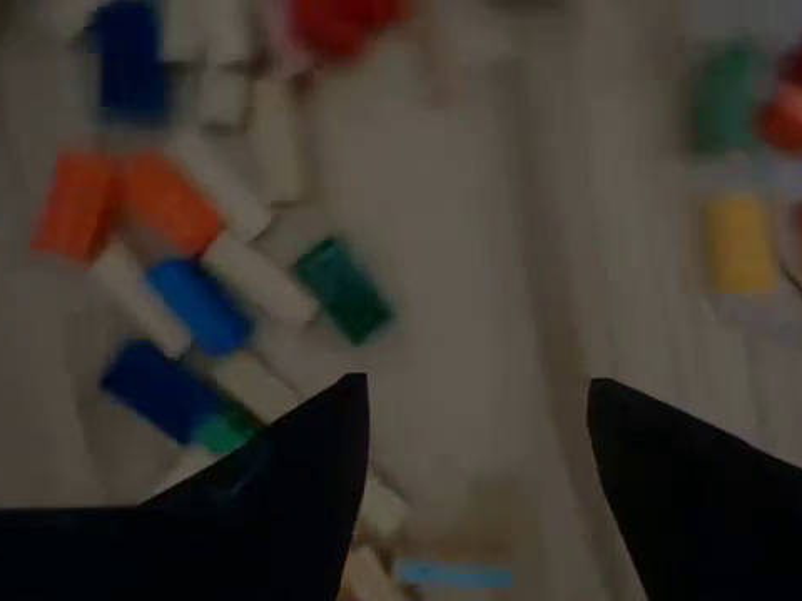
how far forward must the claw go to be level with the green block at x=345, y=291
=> About 0.219 m
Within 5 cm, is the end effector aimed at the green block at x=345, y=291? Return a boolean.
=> False
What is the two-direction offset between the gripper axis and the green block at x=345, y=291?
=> 0.064 m to the left; 0.055 m down
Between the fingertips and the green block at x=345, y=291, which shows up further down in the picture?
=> The fingertips
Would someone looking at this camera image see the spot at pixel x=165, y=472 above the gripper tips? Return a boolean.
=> False
